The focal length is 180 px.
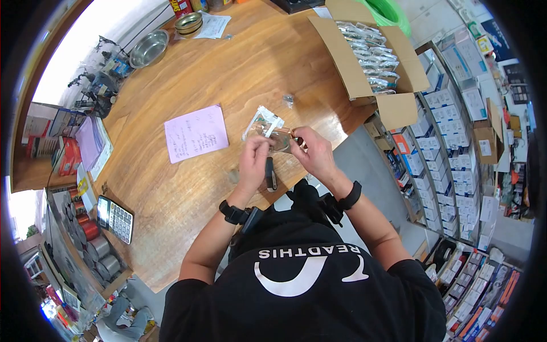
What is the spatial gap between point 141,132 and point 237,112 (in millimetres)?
329

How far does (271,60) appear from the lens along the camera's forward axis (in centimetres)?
48.1

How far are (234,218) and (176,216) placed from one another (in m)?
0.262

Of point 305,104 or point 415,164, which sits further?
point 415,164

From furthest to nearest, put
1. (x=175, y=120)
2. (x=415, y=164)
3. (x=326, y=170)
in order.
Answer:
(x=415, y=164) > (x=175, y=120) > (x=326, y=170)

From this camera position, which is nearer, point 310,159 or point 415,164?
point 310,159

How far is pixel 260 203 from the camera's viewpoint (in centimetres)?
49.5

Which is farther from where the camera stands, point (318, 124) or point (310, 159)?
point (318, 124)

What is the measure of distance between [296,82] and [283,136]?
0.258 meters

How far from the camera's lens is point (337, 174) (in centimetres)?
32.7

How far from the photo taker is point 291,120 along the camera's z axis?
497 mm

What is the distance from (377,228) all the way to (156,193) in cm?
60.4

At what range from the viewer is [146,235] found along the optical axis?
1.505 feet

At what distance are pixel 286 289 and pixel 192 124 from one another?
473mm

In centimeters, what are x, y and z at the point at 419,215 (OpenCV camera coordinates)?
(154.6, 46.2, 136.7)

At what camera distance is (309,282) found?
0.187m

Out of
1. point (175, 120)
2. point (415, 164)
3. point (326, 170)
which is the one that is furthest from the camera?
point (415, 164)

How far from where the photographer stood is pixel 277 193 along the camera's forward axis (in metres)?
0.502

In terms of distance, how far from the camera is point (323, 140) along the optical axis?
0.319 metres

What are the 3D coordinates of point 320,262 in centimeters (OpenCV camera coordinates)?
(5.9, 12.1, 20.9)

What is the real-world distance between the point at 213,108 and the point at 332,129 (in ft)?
1.194

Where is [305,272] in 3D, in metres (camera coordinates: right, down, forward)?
(0.039, 0.130, 0.199)

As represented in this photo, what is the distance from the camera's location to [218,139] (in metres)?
0.472
